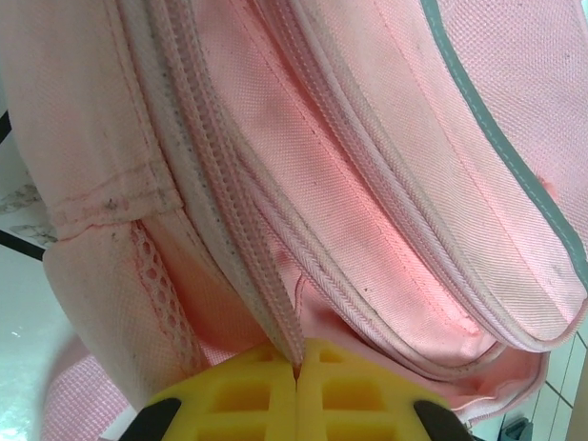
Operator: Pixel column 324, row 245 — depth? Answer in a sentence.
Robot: It's about 103 millimetres away.
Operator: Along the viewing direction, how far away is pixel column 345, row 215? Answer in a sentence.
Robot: It's about 106 millimetres away.
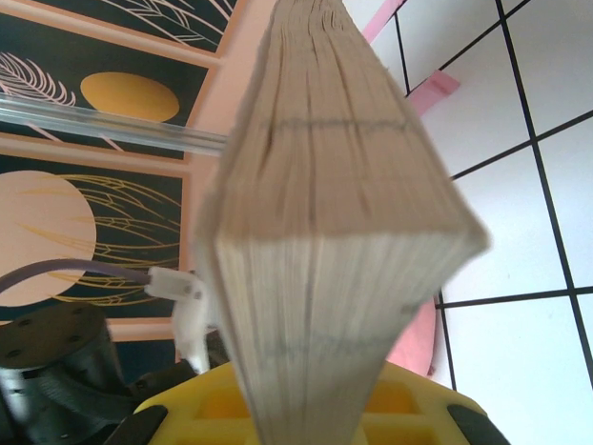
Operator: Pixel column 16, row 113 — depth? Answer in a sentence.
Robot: It's about 711 millimetres away.
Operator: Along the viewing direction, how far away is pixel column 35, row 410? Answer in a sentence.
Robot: It's about 192 millimetres away.
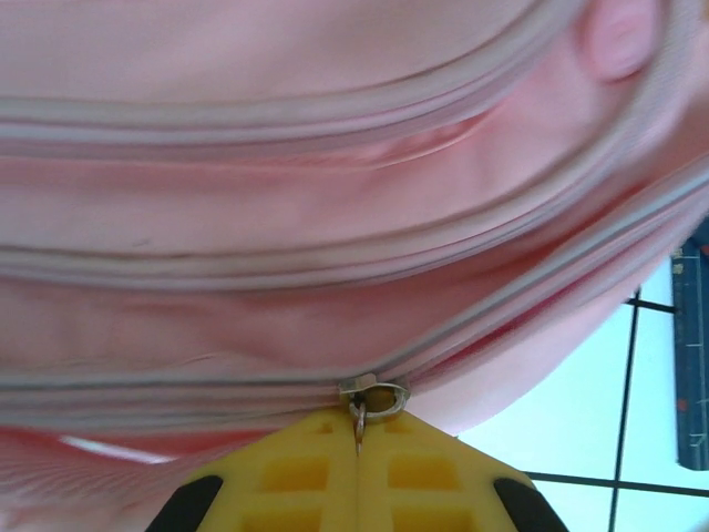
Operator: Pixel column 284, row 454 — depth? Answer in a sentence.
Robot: It's about 72 millimetres away.
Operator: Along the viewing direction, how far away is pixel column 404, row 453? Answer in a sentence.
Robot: It's about 72 millimetres away.
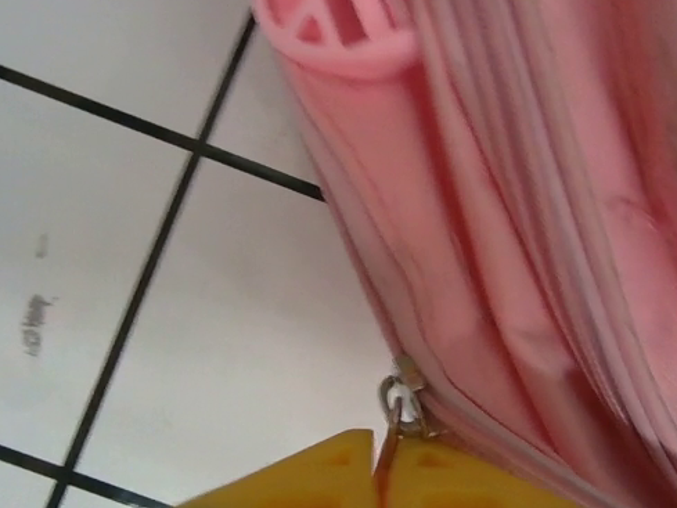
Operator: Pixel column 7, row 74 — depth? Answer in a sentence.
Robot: It's about 165 millimetres away.
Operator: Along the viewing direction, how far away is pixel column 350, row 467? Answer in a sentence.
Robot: It's about 78 millimetres away.
